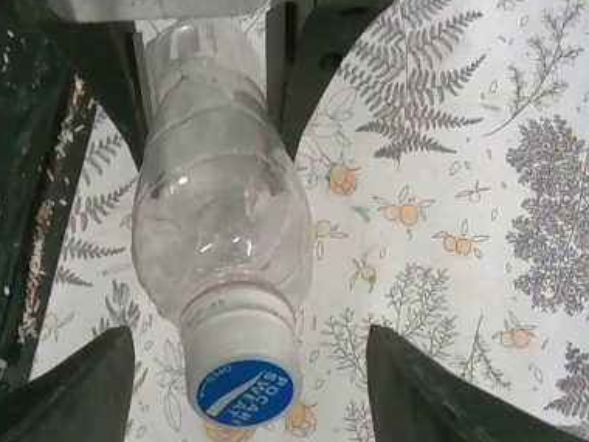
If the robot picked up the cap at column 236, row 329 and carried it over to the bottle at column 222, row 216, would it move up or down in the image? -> up
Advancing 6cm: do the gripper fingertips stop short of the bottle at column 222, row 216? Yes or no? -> no
